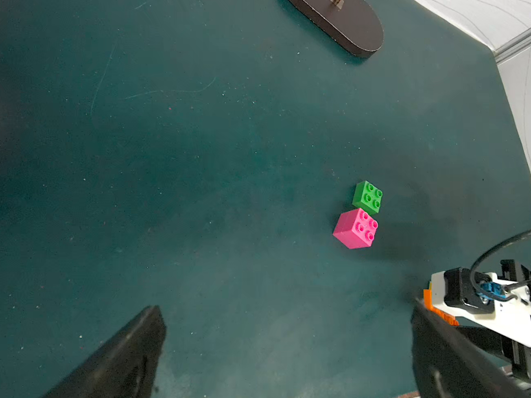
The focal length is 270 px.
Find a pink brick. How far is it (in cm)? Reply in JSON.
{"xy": [357, 226], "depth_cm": 31.5}
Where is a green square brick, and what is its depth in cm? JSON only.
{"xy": [368, 195], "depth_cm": 36.2}
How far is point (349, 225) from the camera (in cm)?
32.2
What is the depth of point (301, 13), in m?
0.437
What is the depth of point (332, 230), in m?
0.341
